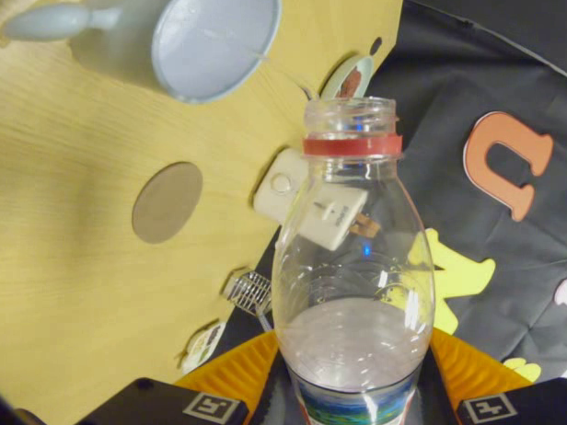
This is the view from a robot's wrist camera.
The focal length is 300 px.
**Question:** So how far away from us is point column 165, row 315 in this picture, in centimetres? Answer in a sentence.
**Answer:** I'd estimate 43.8 cm.

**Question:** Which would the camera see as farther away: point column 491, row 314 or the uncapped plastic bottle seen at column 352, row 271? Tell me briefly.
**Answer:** Looks like point column 491, row 314.

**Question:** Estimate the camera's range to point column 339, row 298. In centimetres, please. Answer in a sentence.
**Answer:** It's about 9.2 cm away.

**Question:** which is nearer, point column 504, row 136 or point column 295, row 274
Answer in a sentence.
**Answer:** Point column 295, row 274 is closer to the camera.

